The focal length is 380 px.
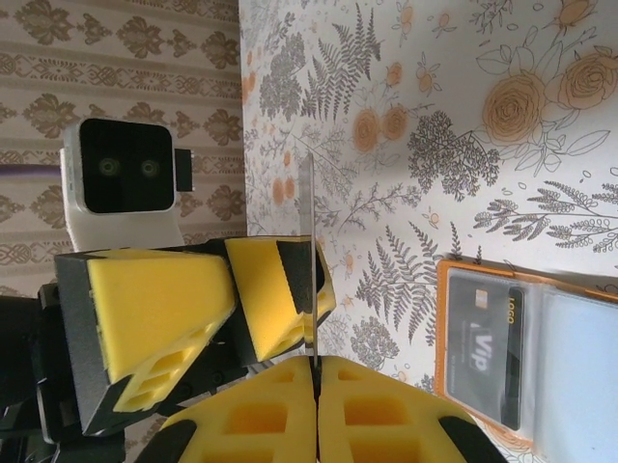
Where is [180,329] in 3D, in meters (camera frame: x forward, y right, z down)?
(0.099, -0.035, 0.026)

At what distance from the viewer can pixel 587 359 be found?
184 millimetres

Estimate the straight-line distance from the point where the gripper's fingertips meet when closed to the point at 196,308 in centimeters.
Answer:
3.6

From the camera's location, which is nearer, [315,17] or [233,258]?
[233,258]

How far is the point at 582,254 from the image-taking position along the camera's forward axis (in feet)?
0.64

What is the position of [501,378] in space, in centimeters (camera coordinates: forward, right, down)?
(22.7, 11.5, 8.9)

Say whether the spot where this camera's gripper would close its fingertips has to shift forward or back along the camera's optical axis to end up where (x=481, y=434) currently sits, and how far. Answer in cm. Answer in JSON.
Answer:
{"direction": "back", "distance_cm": 3.5}

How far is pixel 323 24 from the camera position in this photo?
0.41m

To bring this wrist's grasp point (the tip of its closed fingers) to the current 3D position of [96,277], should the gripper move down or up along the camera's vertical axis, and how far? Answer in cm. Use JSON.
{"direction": "up", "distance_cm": 2.3}

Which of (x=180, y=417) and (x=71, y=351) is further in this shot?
(x=71, y=351)

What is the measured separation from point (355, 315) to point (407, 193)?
0.14 meters

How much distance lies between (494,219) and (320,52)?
280mm

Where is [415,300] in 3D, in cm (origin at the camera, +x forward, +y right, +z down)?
(30.7, 8.5, 5.6)

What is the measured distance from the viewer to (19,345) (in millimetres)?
183

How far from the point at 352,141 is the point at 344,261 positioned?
4.89 inches

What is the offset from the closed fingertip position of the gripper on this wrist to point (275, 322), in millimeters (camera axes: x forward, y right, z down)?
(56, -15, 0)

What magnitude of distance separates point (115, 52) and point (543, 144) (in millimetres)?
661

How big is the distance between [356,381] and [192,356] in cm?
5.8

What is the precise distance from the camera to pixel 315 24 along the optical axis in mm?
419

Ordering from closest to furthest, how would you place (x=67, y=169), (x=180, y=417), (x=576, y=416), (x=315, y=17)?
(x=180, y=417), (x=67, y=169), (x=576, y=416), (x=315, y=17)

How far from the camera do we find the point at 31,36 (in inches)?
22.27

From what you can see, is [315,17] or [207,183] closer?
[315,17]

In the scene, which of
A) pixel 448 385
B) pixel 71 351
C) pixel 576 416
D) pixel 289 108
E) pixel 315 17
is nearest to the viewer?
pixel 71 351

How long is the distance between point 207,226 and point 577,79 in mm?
617

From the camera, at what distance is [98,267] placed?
102 millimetres

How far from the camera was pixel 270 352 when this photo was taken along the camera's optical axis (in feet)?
0.51

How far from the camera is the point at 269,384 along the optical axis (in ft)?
0.25
